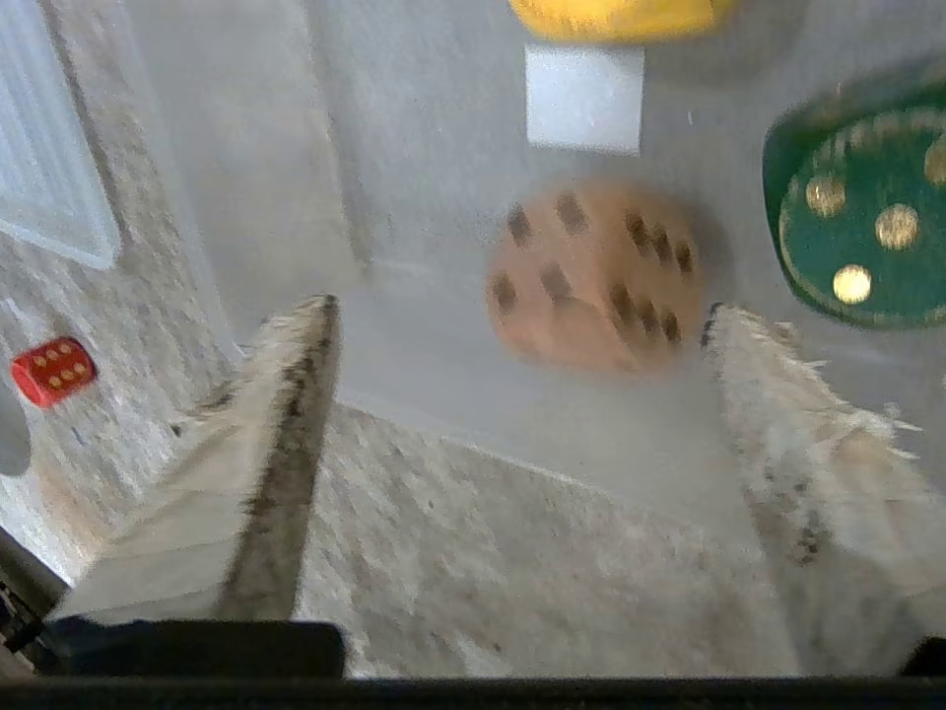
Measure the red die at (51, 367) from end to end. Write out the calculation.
Real size: about 5.1 cm
Opposite edges: (39, 346), (68, 396)
Size in the image = sqrt((68 - 39)^2 + (396 - 346)^2) = 58 px
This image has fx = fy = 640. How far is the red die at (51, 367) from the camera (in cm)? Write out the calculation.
Distance = focal length * real size / size in the image = 640 * 5.1 / 58 = 56.3 cm
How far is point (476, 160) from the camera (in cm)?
24.7
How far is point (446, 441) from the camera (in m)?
0.340
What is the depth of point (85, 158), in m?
0.416
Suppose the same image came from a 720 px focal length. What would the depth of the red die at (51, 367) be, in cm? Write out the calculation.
Distance = focal length * real size / size in the image = 720 * 5.1 / 58 = 63.3 cm
